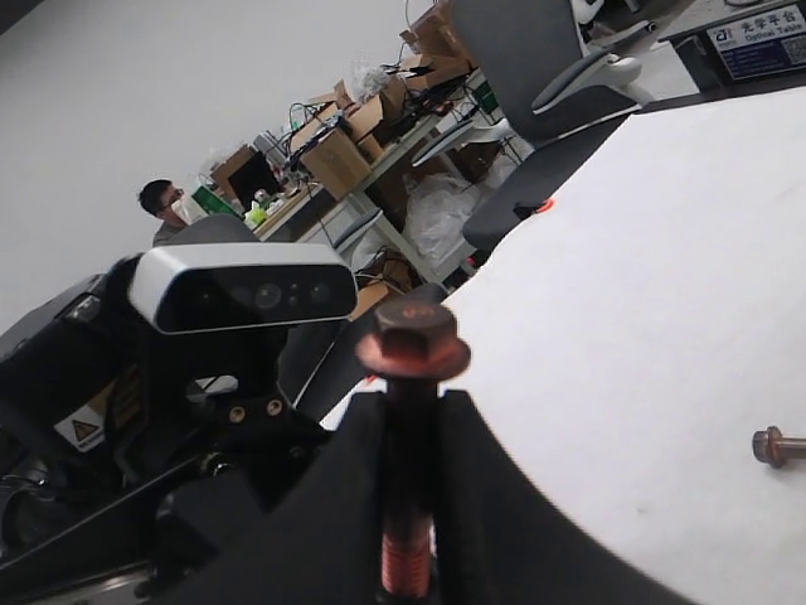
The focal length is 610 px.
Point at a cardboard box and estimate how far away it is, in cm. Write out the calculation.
Position in the image: (336, 164)
Edge pixels: (318, 141), (355, 186)
Size in the image = sqrt((355 - 318)^2 + (186 - 141)^2) = 58 px
True size ≈ 22.0 cm
Depth = focal length * true size / size in the image = 610 * 22.0 / 58 = 231.4 cm
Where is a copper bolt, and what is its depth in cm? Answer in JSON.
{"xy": [416, 349], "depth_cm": 9.6}
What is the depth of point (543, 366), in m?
0.492
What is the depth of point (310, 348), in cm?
184.5
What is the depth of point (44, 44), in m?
3.243
